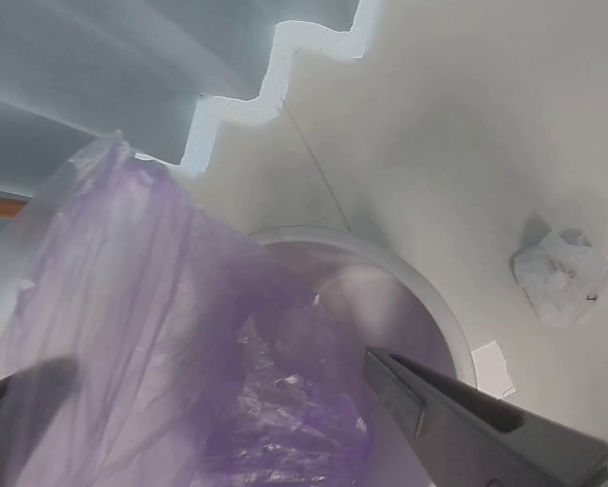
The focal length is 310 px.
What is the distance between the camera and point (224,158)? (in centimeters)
53.6 cm
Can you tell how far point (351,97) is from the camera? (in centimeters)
46.2 cm
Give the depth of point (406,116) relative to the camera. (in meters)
0.430 m
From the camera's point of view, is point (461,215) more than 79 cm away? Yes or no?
no
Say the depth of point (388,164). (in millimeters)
435 mm
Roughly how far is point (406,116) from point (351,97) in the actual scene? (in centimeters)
9.1 cm
